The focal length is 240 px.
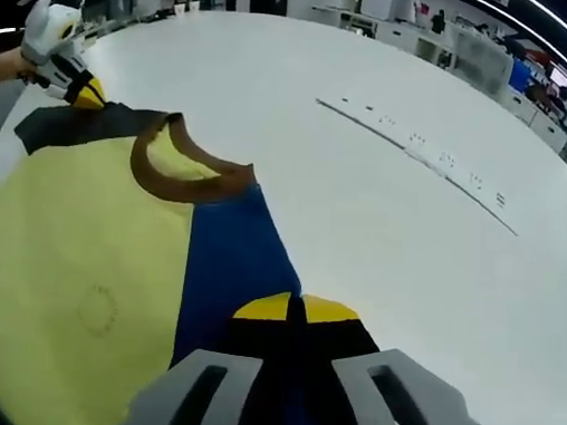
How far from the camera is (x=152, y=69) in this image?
1.074 feet

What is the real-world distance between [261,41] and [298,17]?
231.1cm

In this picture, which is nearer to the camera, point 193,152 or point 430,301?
point 430,301

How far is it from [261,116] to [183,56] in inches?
12.13

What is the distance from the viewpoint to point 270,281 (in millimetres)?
127

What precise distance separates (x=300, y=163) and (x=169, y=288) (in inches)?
5.39

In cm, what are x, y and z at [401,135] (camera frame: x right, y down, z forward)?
(13.2, -8.5, 23.2)

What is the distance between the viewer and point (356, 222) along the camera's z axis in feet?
0.524

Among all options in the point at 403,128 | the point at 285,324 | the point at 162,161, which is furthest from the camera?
the point at 403,128

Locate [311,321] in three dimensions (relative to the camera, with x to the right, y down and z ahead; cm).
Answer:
(1.1, 4.4, 8.7)

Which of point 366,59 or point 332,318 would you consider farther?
point 366,59

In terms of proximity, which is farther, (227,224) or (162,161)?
(162,161)

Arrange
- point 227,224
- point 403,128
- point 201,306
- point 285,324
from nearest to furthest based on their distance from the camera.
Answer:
point 285,324, point 201,306, point 227,224, point 403,128

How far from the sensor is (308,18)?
1959 millimetres

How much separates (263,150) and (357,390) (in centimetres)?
18.6

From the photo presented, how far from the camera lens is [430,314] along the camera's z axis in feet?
0.390

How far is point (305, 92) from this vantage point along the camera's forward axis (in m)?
0.275

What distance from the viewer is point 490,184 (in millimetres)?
197

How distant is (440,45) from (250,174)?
2062 millimetres

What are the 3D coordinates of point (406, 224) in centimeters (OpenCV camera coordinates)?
(9.2, 1.1, 16.0)

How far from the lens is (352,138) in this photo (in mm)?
219

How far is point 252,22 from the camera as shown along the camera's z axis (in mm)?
617

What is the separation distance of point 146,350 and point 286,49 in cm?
51.4
